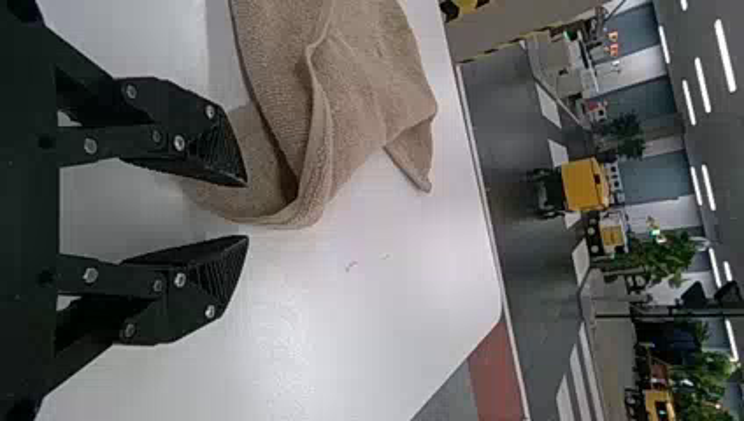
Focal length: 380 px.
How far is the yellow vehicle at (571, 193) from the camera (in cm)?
438.2
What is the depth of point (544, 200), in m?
4.750
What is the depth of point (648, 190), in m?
12.786
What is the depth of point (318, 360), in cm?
25.5
